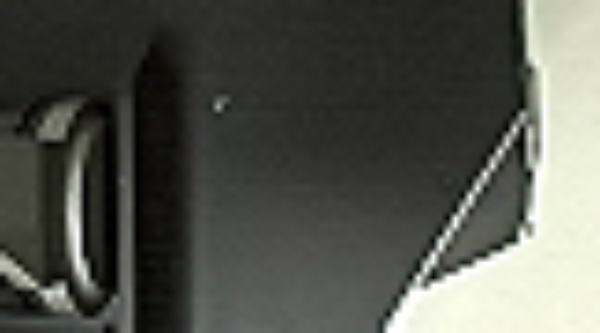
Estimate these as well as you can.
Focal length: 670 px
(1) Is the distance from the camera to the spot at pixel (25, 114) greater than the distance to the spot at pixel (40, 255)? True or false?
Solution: true
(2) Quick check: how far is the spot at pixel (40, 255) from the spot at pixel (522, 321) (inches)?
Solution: about 19.6 in
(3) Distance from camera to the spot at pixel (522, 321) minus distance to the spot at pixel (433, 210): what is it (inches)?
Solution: about 10.9 in
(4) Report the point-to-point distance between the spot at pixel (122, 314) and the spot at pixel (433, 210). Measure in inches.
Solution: about 7.1 in
